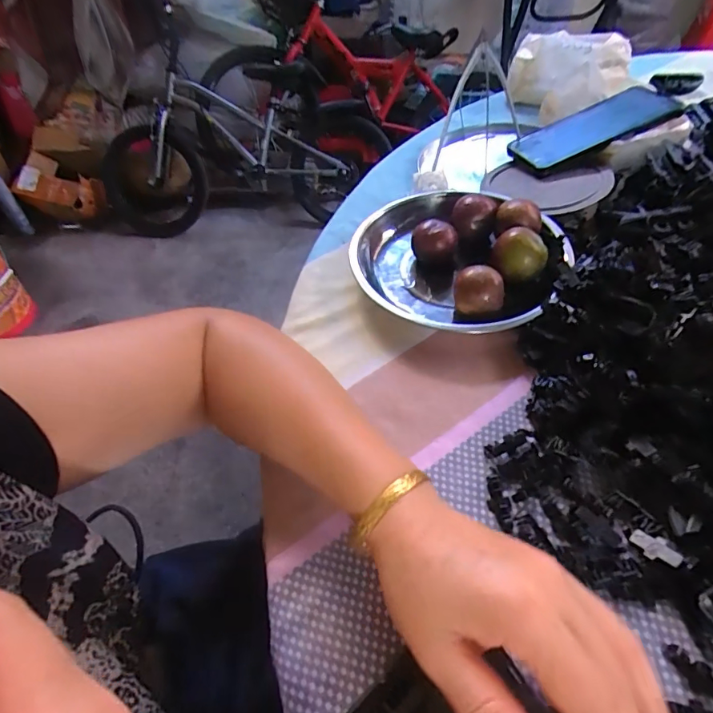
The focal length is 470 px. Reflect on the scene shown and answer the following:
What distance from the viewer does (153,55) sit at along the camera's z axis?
1.335 m

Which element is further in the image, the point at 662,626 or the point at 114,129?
the point at 114,129

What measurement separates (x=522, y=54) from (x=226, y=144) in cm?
115.0

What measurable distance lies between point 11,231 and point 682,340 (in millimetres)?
1873

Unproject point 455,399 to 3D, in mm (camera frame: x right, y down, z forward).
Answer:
(74, 32, 351)

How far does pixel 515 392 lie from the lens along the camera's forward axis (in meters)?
0.351

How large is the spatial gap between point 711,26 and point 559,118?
2.203 metres

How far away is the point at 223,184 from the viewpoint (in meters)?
1.769

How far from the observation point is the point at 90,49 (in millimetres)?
1261

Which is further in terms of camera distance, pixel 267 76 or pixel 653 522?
pixel 267 76

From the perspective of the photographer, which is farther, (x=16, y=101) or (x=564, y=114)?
(x=16, y=101)

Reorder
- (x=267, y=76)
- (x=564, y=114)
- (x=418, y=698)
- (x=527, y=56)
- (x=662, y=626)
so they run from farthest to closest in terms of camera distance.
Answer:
(x=267, y=76)
(x=527, y=56)
(x=564, y=114)
(x=662, y=626)
(x=418, y=698)

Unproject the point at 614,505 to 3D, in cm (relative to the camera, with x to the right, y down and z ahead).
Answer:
(15.8, 9.1, 28.8)

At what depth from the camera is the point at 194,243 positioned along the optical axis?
162.3cm

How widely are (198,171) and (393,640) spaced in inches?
61.71

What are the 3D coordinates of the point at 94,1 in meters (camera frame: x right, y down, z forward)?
(-0.648, -0.880, 1.160)

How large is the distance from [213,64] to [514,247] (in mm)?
1578

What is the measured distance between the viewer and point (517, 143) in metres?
0.551

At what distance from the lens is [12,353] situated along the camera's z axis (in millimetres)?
239

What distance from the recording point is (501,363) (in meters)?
0.370

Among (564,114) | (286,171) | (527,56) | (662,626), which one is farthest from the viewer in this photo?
(286,171)

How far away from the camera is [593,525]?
11.01 inches

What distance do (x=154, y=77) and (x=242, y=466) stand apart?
1169mm
